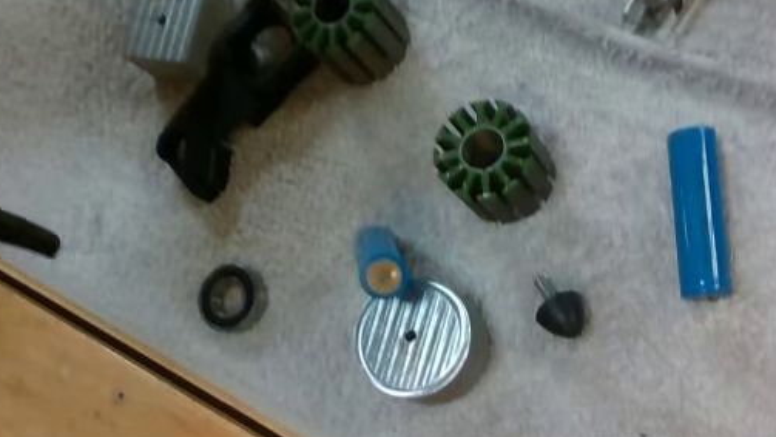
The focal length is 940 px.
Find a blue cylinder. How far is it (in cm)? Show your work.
Location: (691, 147)
Edges: (690, 128), (708, 297)
Span in pixels = sqrt((708 - 690)^2 + (297 - 128)^2) = 170 px
Actual span: about 6.5 cm
Distance = focal length * actual span / span in pixels = 940 * 6.5 / 170 = 35.9 cm
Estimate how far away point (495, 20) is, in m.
0.41
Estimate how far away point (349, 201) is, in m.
0.42
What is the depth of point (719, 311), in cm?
35.6
